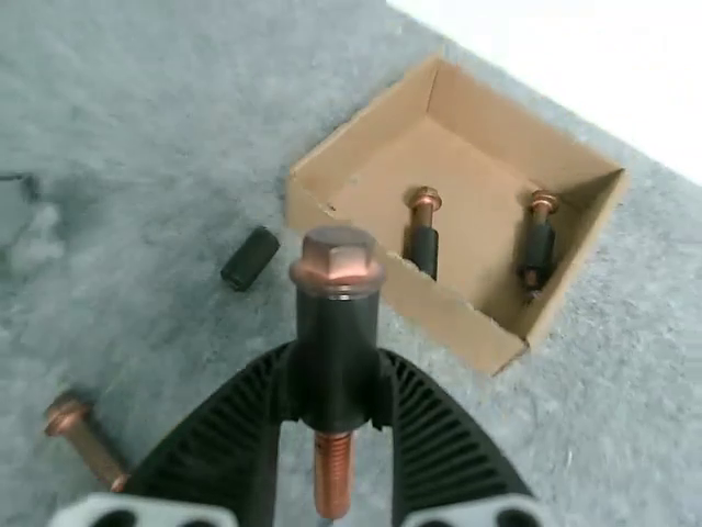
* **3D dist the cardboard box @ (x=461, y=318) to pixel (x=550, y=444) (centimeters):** 8
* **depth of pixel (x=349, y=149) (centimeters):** 30
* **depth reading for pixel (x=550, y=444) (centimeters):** 26
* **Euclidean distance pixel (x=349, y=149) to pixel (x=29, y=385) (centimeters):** 21
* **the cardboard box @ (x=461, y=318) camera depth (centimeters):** 25
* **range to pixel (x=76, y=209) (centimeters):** 29
